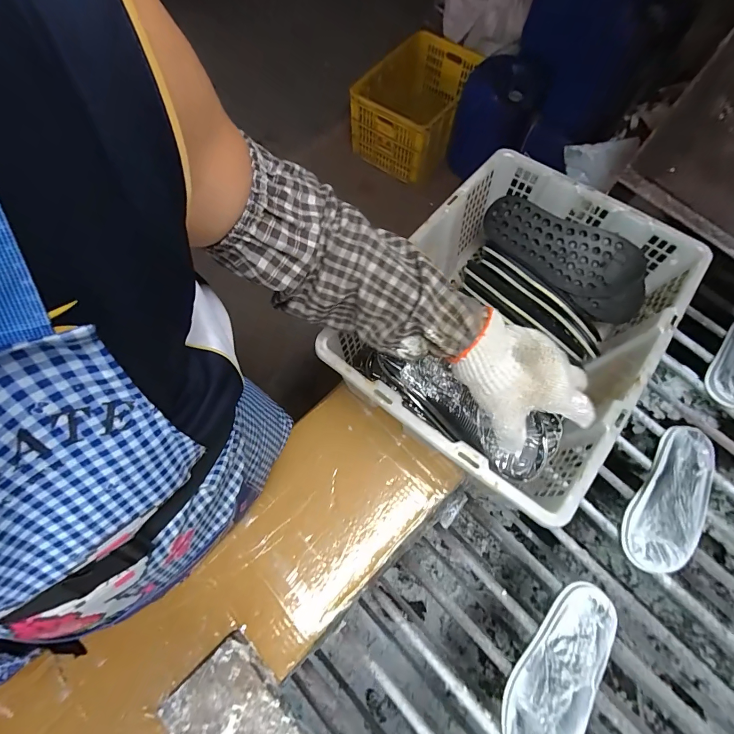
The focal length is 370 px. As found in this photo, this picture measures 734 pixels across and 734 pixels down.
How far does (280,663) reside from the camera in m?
0.479

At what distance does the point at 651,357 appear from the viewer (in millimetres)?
464

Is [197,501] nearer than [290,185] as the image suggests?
No

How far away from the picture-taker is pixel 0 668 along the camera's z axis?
44.4 cm

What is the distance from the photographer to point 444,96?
7.547 ft

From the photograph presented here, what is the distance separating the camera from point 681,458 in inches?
24.15

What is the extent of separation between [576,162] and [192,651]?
1.078 metres

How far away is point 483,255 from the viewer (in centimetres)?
65.9

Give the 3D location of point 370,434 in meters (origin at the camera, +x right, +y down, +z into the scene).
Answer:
(0.005, 0.107, 0.593)

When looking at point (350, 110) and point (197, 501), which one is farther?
point (350, 110)

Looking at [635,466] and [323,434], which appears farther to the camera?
[635,466]

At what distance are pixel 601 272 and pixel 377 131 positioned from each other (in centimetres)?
163.1

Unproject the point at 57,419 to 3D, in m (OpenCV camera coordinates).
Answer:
(-0.148, 0.025, 0.178)

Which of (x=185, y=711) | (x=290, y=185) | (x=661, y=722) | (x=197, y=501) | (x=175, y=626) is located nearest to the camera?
(x=290, y=185)

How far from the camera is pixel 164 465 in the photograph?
0.249 metres

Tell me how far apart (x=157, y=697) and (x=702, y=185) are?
1.008m

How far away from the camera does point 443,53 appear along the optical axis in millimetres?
2081

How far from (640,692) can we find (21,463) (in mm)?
1308

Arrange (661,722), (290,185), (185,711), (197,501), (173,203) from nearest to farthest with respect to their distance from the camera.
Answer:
(173,203) < (290,185) < (197,501) < (185,711) < (661,722)

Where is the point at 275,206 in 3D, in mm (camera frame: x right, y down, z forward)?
(-68, -119, 277)

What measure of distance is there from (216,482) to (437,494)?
0.346 meters

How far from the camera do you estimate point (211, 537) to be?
0.361 meters

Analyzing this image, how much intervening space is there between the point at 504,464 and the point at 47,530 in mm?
416
